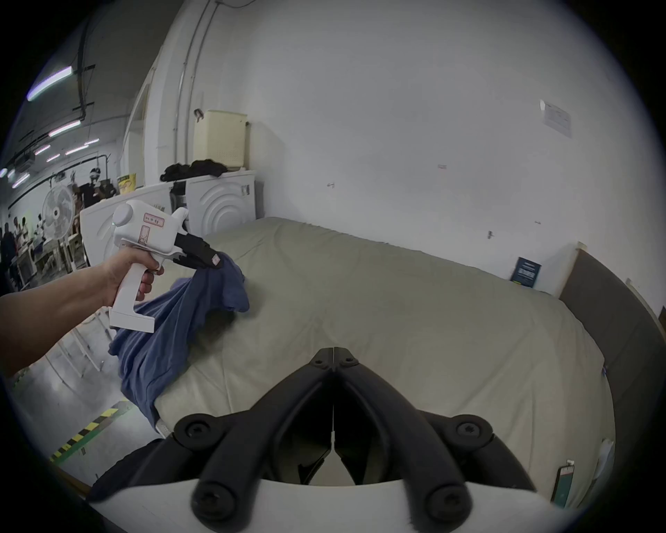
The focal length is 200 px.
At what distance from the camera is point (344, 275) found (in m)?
0.694

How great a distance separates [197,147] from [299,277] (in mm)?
1377

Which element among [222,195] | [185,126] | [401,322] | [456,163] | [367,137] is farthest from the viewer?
[185,126]

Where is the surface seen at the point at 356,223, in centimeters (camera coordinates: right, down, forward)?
(14.5, -26.9, 120.4)

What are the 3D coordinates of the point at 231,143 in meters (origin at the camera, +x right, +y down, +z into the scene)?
(-0.789, -0.957, 1.203)

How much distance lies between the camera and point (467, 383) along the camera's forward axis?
312 millimetres

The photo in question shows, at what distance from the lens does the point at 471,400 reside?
274 mm

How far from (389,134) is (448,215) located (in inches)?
21.45

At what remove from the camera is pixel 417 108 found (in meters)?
0.758

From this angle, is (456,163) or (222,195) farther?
(222,195)

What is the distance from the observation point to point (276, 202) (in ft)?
4.792

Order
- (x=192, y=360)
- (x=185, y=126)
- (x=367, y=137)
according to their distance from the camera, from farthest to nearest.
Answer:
1. (x=185, y=126)
2. (x=367, y=137)
3. (x=192, y=360)

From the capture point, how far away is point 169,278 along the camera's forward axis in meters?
0.582

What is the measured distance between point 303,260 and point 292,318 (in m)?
0.328

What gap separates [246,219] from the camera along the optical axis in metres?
1.370

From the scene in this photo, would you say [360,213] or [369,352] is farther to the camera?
[360,213]

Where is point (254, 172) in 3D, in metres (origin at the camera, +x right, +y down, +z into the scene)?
(-0.593, -0.702, 1.294)

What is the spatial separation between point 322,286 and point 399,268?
1.168 ft

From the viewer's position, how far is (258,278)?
0.627 meters

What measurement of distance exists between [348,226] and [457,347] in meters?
0.976

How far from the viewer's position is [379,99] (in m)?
0.826

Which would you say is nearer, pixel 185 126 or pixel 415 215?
pixel 415 215

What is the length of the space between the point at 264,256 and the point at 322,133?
0.885m
